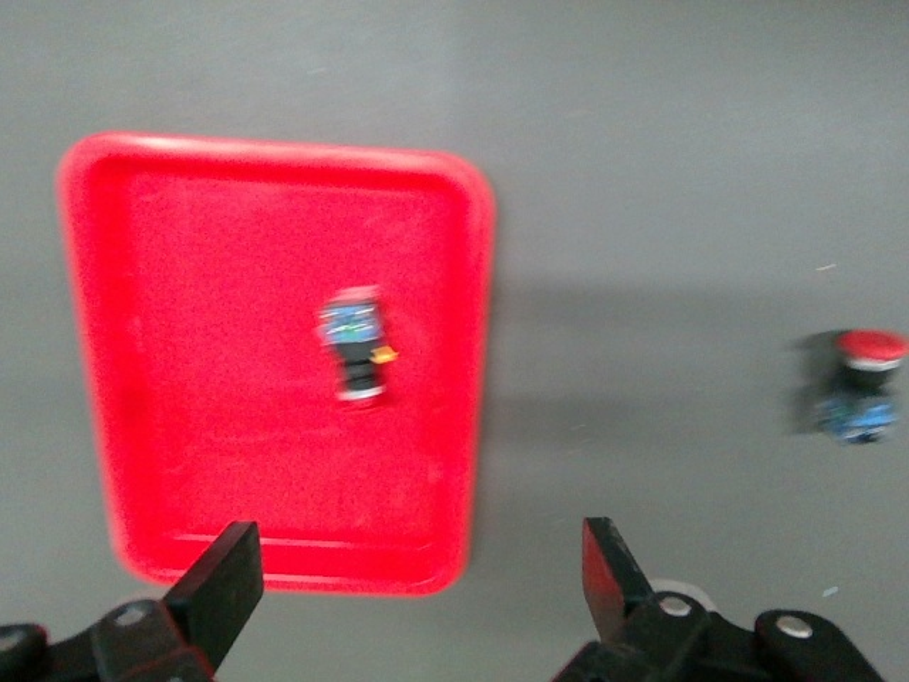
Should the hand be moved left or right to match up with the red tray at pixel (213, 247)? left
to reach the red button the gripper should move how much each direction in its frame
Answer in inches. right by 11.6 inches, up by 1.8 inches, forward by 8.7 inches
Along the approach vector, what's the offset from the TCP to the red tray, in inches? about 8.7 inches
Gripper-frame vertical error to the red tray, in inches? up by 4.4 inches
